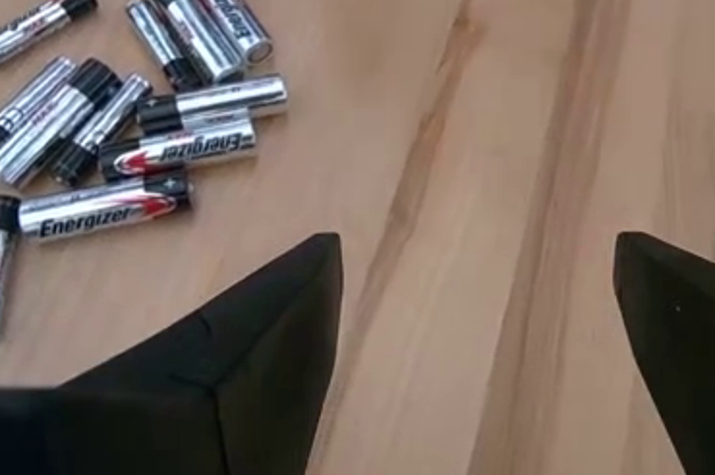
the silver-and-black battery at pixel (82, 97) lateral side relative to the gripper = Left
the small battery at pixel (64, 215) depth = 194 millimeters
sideways offset of the small battery at pixel (64, 215) from fingertips = 121 millimeters left
the silver-and-black battery at pixel (82, 97) forward offset from fingertips along the tool axis = 106 millimeters
